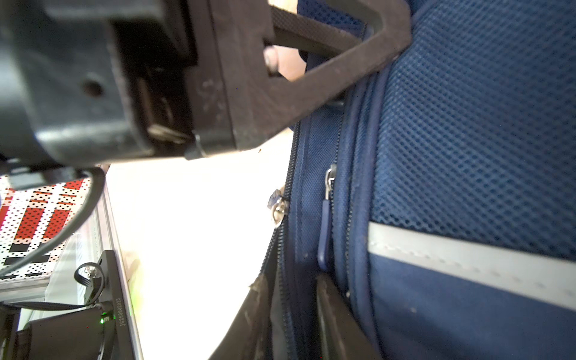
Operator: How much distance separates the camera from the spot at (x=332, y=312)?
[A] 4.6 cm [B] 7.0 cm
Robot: B
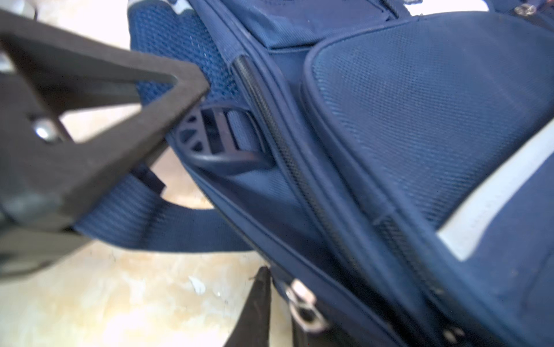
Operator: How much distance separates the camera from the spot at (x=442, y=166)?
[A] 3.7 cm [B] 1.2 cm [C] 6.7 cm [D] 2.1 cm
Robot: C
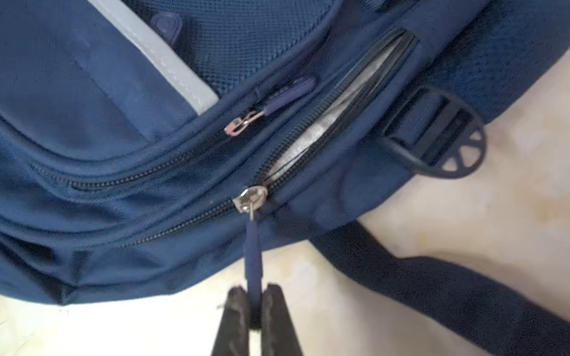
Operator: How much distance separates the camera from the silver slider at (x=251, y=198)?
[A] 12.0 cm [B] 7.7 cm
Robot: A
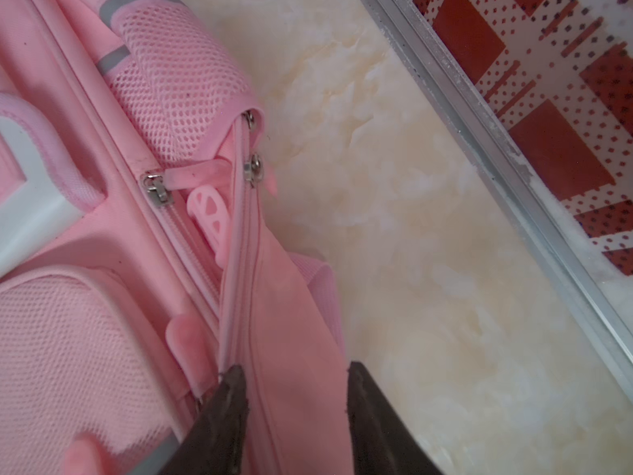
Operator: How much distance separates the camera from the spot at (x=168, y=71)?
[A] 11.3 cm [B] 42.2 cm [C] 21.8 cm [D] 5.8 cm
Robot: A
